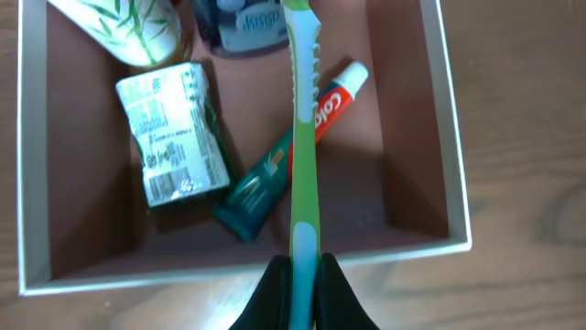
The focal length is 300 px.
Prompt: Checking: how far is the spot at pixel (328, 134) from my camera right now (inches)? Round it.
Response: 9 in

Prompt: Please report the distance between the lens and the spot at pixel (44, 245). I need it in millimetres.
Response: 128 mm

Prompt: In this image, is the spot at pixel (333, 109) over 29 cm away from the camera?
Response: no

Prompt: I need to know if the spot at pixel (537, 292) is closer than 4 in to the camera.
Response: no

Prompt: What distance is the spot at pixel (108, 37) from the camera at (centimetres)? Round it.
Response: 16 cm

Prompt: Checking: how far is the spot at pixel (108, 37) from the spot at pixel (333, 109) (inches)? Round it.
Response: 5 in

